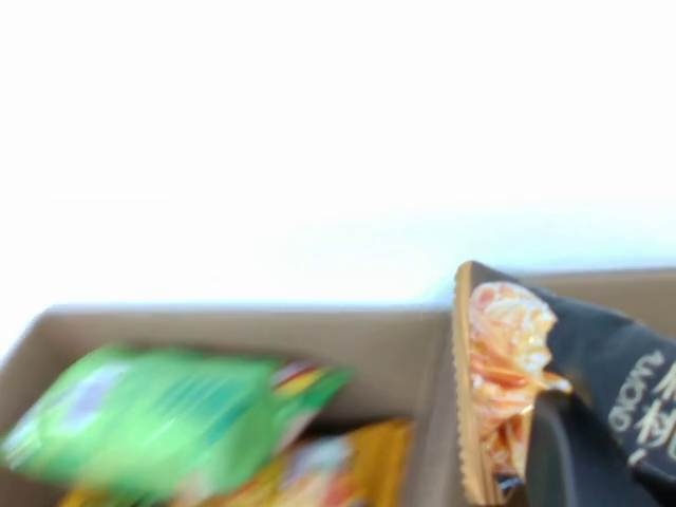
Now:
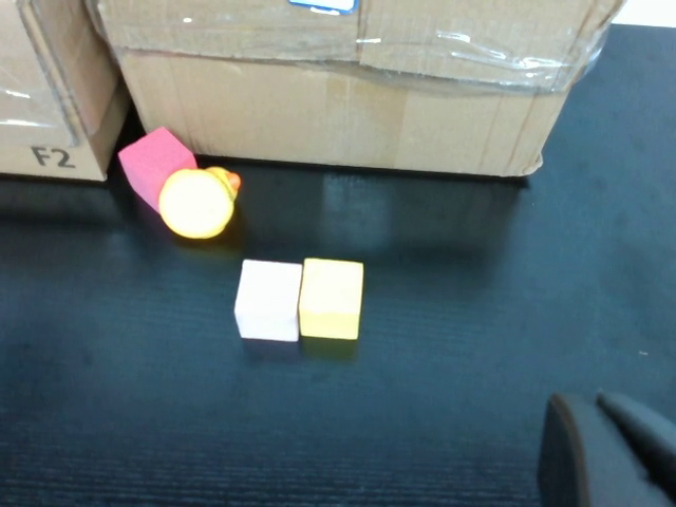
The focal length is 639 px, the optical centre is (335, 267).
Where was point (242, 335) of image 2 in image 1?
out of view
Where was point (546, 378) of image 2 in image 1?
out of view
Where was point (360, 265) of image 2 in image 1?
out of view
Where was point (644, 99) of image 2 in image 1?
out of view
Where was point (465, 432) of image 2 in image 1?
out of view
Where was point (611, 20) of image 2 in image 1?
out of view
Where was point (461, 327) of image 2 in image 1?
out of view
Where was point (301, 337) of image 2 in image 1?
out of view
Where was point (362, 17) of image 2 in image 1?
out of view
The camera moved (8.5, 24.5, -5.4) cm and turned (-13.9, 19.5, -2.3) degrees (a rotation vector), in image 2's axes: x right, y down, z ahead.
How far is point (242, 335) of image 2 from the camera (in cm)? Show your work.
In image 1: out of view, so can't triangulate
Depth ≈ 40.0 cm
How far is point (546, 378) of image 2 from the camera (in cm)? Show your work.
In image 1: out of view, so can't triangulate
Depth ≈ 39.4 cm
